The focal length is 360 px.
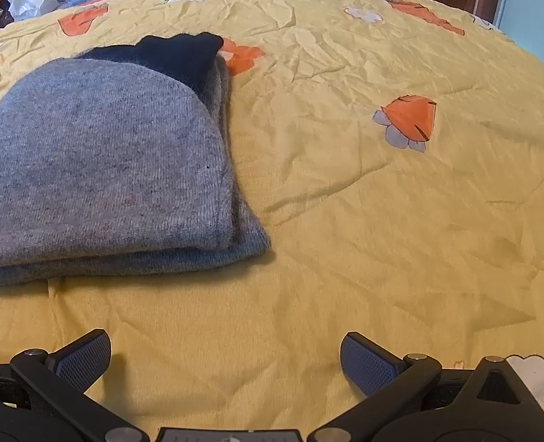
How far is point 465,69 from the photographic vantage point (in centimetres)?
37.5

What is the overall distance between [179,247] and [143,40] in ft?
0.831

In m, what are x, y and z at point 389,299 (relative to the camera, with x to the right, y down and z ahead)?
(0.060, 0.038, 0.170)

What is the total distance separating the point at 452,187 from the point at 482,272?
0.069 metres

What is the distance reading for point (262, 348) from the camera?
15.1cm

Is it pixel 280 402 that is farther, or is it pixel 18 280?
pixel 18 280

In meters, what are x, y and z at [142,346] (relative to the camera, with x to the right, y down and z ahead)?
(-0.058, 0.057, 0.148)

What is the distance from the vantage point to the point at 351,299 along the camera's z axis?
0.556 feet

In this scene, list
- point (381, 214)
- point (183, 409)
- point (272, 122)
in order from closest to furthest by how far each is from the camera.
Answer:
point (183, 409) → point (381, 214) → point (272, 122)

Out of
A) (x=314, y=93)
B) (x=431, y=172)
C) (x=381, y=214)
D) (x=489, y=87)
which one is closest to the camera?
(x=381, y=214)

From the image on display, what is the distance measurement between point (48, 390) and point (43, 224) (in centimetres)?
13.0

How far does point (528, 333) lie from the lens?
156mm

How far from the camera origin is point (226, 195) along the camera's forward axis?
17.0cm

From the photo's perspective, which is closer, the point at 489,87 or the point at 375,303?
the point at 375,303

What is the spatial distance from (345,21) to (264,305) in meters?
0.437

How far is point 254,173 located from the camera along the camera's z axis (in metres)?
0.223

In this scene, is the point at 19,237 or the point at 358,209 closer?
the point at 19,237

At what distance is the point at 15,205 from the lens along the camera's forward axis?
169 millimetres

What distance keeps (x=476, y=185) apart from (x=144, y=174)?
22.5 cm

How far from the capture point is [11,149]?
180 mm

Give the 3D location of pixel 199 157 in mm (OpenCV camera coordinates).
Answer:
(-39, -35, 190)

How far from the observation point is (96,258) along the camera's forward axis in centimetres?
16.1

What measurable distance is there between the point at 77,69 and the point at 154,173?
0.147 meters
